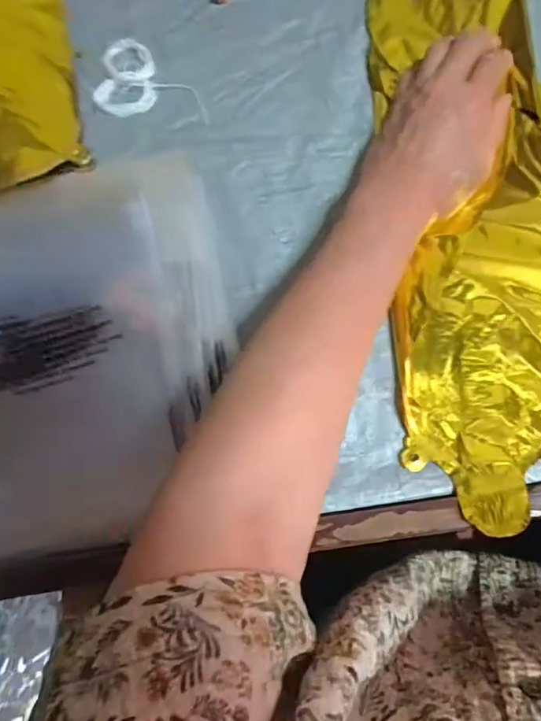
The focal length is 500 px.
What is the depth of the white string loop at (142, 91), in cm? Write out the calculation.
Edge pixels: (91, 95), (199, 95)
Actual size ≈ 8.3 cm
Size in pixels = 199 − 91 = 108 px
Depth = focal length × actual size ÷ size in pixels = 500 × 8.3 ÷ 108 = 38.4 cm
